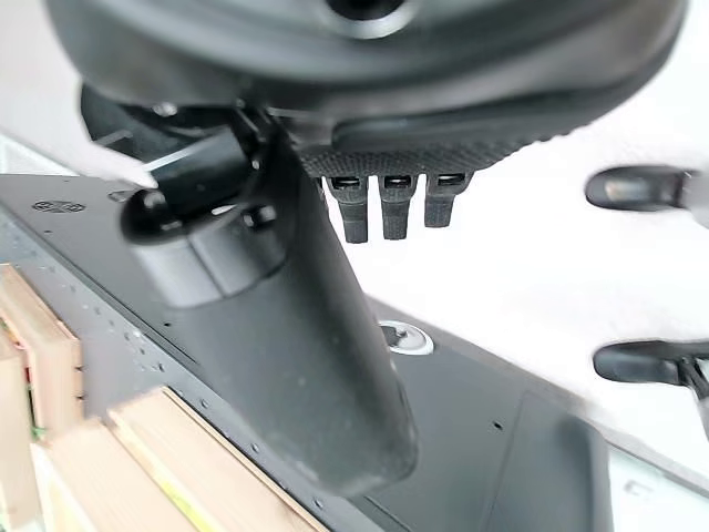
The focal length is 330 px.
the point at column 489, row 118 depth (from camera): 58 millimeters
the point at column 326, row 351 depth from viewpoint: 70 millimeters
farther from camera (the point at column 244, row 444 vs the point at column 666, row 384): the point at column 666, row 384
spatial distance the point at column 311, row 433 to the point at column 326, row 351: 22 millimeters
